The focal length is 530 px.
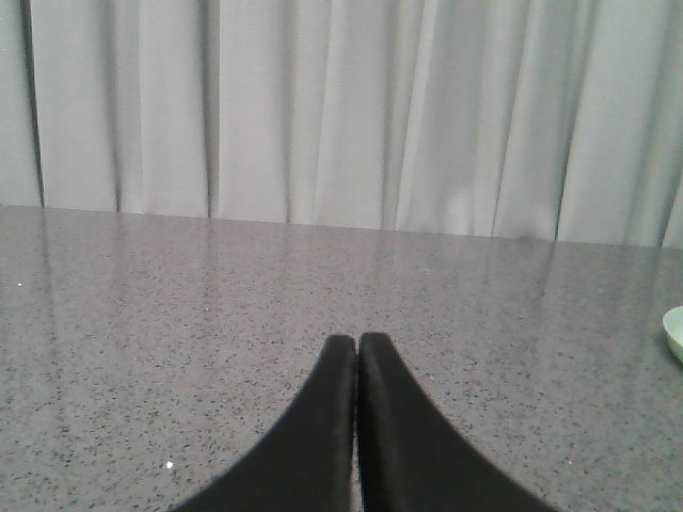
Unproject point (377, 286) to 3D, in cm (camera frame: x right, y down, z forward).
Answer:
(5.1, 5.4, 53.7)

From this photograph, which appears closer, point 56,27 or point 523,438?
point 523,438

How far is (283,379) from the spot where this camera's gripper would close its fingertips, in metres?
0.250

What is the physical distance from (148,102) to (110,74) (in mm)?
74

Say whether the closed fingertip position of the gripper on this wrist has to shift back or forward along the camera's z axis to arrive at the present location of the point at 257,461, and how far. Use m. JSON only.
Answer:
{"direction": "back", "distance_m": 0.052}

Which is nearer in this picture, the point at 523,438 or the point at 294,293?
the point at 523,438

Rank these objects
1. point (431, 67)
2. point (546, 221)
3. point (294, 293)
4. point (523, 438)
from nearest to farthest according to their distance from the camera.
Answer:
point (523, 438) → point (294, 293) → point (431, 67) → point (546, 221)

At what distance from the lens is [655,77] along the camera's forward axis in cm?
68.4

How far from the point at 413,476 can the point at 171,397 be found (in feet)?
0.970

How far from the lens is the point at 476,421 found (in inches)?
12.81

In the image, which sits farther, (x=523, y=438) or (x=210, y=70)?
(x=210, y=70)

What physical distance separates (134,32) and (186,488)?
62.1 cm

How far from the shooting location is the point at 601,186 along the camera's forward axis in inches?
28.53

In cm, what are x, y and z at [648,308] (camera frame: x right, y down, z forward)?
(31.6, 7.5, 52.3)

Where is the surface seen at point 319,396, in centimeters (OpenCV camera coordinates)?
(-0.1, 2.7, 8.7)

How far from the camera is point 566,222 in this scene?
0.746m

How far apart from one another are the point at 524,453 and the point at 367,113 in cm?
50.5

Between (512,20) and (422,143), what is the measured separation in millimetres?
191

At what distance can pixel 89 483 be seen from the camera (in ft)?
0.851

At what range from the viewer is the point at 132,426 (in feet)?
0.996

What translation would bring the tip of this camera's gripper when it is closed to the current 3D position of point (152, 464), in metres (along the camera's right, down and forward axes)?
(-0.091, 0.089, 0.154)

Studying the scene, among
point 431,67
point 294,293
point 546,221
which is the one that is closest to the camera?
point 294,293

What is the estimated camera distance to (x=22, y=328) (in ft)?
1.339

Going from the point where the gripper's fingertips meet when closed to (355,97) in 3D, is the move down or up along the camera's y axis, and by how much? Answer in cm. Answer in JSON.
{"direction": "up", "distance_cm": 21.1}

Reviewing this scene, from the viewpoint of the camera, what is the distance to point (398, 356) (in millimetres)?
104

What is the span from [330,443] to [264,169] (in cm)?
67.7

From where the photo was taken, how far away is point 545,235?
2.471ft
